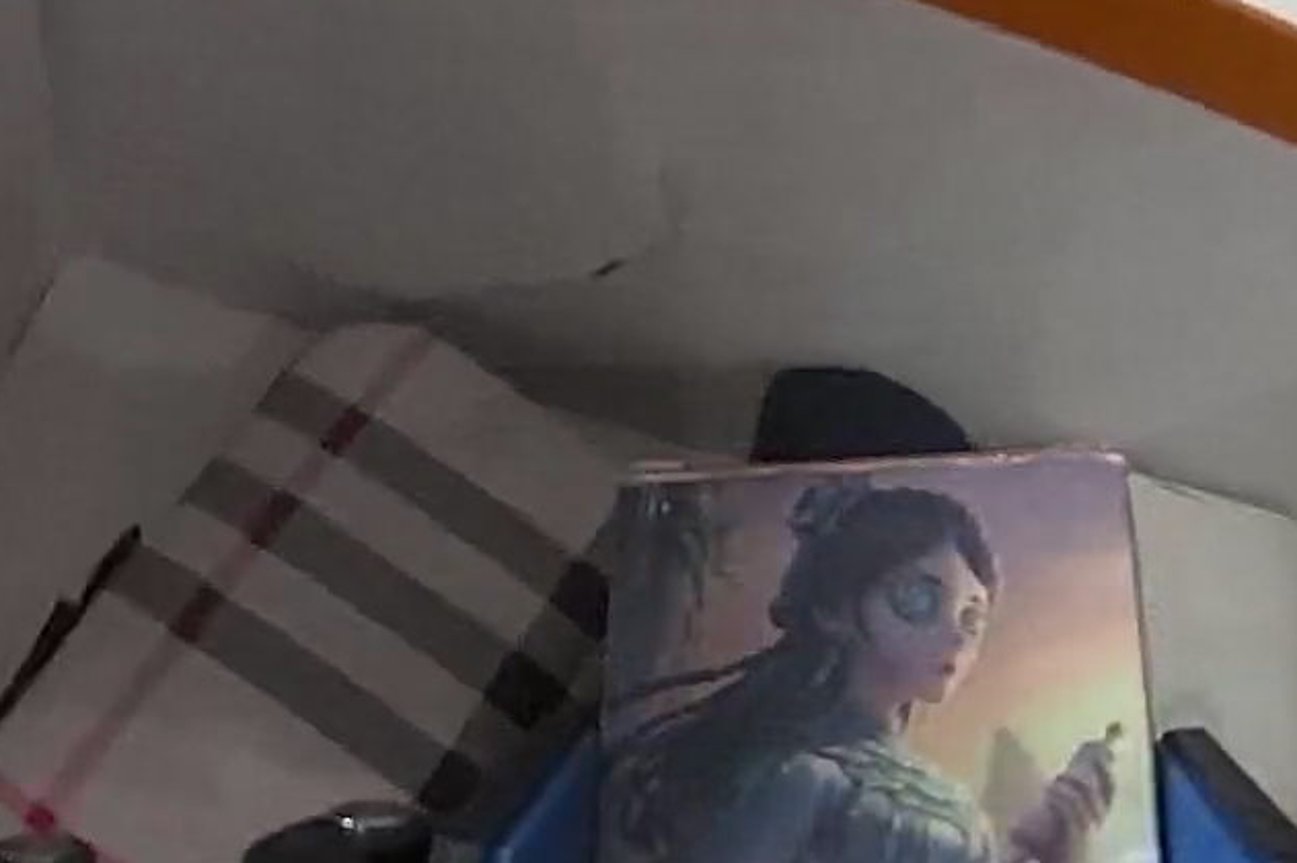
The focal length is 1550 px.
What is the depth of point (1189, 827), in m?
0.122
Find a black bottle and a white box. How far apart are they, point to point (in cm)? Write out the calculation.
Black bottle: pixel (860, 418), depth ~ 21.4 cm
White box: pixel (1240, 551), depth ~ 23.1 cm
Gap in the image plane ~ 6.1 cm
Depth gap = 23.1 - 21.4 = 1.7 cm
Total distance = sqrt(gap in the image plane**2 + depth gap**2) = sqrt(6.1**2 + 1.7**2) = 6.3 cm
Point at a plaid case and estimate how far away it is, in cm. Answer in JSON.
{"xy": [377, 572], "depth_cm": 18.9}
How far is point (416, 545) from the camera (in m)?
0.193
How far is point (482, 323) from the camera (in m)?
0.214
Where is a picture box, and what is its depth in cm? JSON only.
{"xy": [891, 798], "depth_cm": 13.1}
